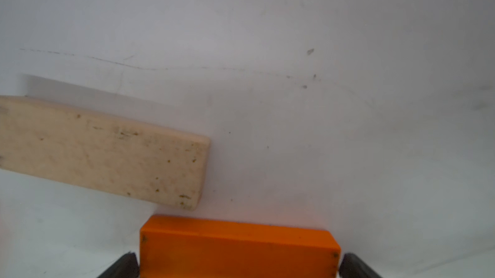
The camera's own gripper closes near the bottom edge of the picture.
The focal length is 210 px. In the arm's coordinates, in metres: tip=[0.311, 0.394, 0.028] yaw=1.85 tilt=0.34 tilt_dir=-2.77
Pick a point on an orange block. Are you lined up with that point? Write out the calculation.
Orange block: at (199, 255)
Where the gripper would land: (238, 268)
Gap right in the image ~ -0.017 m
Gap up in the image ~ 0.007 m
Image right, in the arm's axes = (cos(yaw), sin(yaw)) = (cos(1.85), sin(1.85)) = (-0.276, 0.961)
Image up, in the arm's axes = (-sin(yaw), cos(yaw)) = (-0.961, -0.276)
Move = gap right * image right + gap up * image up = -0.017 * (-0.276, 0.961) + 0.007 * (-0.961, -0.276) = (-0.002, -0.018) m
Goal = tip + move = (0.311, 0.394) + (-0.002, -0.018) = (0.309, 0.376) m
Distance to move = sqrt((-0.002)**2 + (-0.018)**2) = 0.018 m
Lined up (within 0.02 m)? 0.018 < 0.02, so yes
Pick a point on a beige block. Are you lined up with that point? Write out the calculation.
Beige block: at (56, 142)
Where the gripper would land: (238, 268)
Gap right in the image ~ -0.075 m
Gap up in the image ~ 0.054 m
Image right, in the arm's axes = (cos(yaw), sin(yaw)) = (cos(1.85), sin(1.85)) = (-0.276, 0.961)
Image up, in the arm's axes = (-sin(yaw), cos(yaw)) = (-0.961, -0.276)
Move = gap right * image right + gap up * image up = -0.075 * (-0.276, 0.961) + 0.054 * (-0.961, -0.276) = (-0.031, -0.087) m
Goal = tip + move = (0.311, 0.394) + (-0.031, -0.087) = (0.280, 0.307) m
Distance to move = sqrt((-0.031)**2 + (-0.087)**2) = 0.092 m
Lined up (within 0.02 m)? 0.092 >= 0.02, so no
